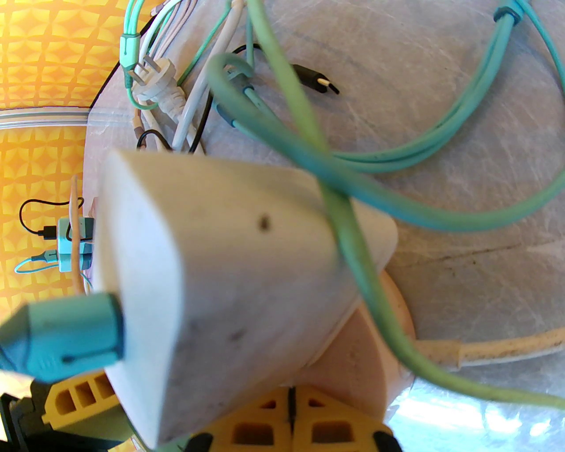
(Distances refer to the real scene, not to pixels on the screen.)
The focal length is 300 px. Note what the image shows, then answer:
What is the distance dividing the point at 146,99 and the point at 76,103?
476 mm

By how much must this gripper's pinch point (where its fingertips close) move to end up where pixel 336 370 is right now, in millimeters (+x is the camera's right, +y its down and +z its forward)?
(12, -12, -11)

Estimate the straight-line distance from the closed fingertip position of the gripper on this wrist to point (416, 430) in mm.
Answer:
57

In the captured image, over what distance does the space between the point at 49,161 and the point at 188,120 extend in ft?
1.779

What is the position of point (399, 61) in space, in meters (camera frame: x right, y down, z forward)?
(0.041, -0.065, 0.085)

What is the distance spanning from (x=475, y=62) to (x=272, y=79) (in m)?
0.091

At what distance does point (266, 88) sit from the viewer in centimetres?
12.7

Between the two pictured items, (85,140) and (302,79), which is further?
(85,140)

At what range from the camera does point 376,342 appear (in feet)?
0.232

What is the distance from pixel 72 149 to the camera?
0.481 metres

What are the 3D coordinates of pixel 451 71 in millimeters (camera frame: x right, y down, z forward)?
(55, -57, 73)

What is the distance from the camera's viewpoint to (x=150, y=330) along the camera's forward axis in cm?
3.6

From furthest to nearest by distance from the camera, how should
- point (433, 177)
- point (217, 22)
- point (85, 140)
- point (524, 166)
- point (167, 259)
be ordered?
point (85, 140) > point (217, 22) > point (433, 177) > point (524, 166) > point (167, 259)

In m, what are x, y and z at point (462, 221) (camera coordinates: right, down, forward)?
(0.053, -0.006, 0.077)

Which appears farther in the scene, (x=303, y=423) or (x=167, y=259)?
(x=303, y=423)

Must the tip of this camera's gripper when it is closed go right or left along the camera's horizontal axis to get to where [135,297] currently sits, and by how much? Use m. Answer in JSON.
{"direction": "left", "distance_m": 0.024}

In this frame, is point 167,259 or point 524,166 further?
point 524,166

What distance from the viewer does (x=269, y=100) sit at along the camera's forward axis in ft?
0.414

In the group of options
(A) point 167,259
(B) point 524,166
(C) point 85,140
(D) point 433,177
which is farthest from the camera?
(C) point 85,140

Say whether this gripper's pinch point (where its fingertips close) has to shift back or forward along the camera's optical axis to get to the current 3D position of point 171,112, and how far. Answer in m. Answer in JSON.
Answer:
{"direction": "forward", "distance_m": 0.076}

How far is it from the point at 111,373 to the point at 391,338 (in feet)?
0.196

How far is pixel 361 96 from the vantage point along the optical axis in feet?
0.319

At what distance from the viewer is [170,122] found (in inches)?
7.29

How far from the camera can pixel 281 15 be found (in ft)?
0.380

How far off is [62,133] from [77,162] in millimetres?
81

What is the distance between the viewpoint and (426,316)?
90 millimetres

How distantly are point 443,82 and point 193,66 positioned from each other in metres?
0.163
